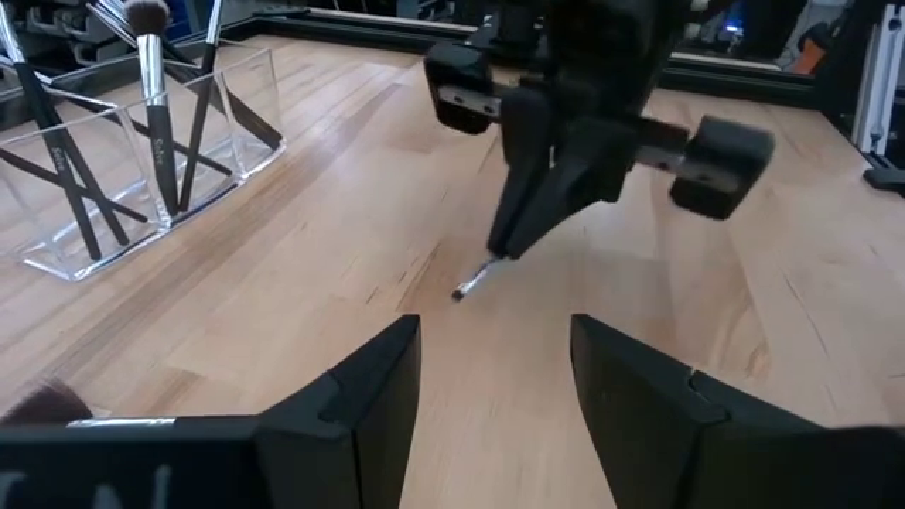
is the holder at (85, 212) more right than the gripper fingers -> nope
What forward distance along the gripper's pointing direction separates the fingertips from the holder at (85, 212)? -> 14.1 centimetres
